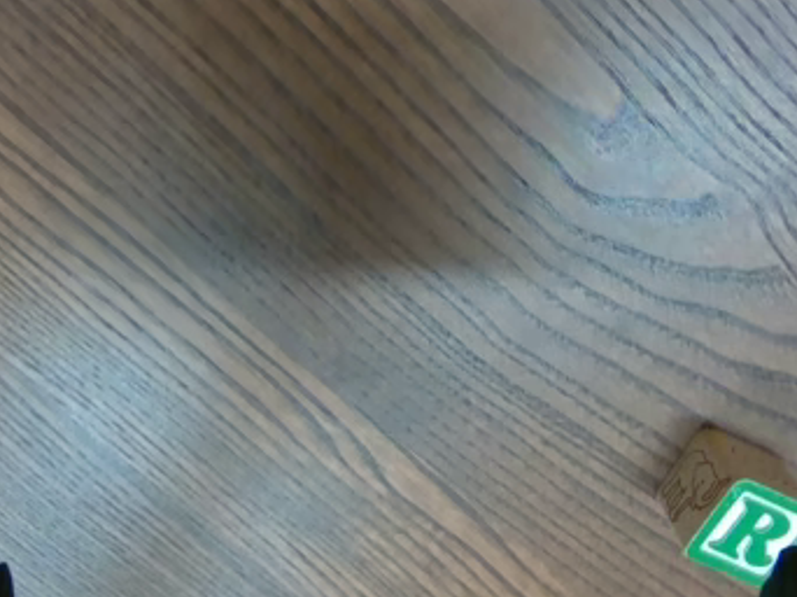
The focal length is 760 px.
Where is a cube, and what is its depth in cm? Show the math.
Position in the image: (739, 509)
Endpoints: (711, 568), (768, 453)
Size in pixels = √((768 − 711)² + (568 − 453)²) = 128 px
Physical size ≈ 3.9 cm
Distance from the camera = focal length × physical size ÷ size in pixels = 760 × 3.9 ÷ 128 = 23.2 cm
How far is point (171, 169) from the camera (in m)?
0.22
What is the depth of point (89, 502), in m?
0.27
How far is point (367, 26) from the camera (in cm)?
20.5
